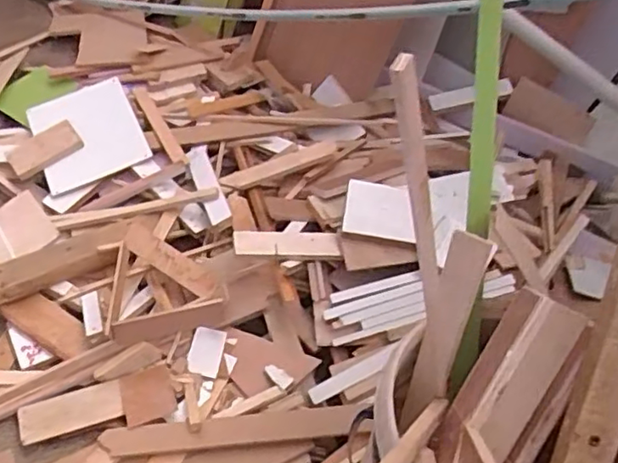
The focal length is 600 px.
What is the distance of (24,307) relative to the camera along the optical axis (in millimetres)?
997

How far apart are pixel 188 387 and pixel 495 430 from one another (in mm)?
499

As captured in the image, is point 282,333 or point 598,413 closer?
point 598,413

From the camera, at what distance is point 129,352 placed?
944 millimetres

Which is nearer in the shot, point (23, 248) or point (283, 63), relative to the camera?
point (23, 248)

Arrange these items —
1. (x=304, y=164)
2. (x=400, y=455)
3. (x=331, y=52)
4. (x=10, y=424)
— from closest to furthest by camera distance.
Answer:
1. (x=400, y=455)
2. (x=10, y=424)
3. (x=304, y=164)
4. (x=331, y=52)

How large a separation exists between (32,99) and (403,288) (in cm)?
104.5

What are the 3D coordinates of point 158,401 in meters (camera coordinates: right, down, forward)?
(-0.238, 0.267, 0.906)

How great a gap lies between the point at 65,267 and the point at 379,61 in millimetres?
994

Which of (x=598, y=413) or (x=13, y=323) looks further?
(x=13, y=323)

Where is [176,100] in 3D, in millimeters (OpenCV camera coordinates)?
(-318, -311, 1410)

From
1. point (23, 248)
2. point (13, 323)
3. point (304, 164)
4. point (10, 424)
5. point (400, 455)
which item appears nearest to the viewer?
point (400, 455)

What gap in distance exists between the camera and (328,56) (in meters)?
1.668

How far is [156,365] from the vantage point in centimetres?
94.9

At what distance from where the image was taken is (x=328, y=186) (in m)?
1.134

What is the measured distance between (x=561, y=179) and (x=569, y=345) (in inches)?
31.42

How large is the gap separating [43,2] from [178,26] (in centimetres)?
49.2

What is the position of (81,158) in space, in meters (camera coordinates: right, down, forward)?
(-0.481, -0.155, 1.216)

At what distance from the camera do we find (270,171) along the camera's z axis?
1.198 meters

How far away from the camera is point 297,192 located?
1.192 meters

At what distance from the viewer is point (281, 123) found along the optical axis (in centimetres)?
137.9

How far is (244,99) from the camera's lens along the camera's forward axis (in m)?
1.508

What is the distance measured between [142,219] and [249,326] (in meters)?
0.308
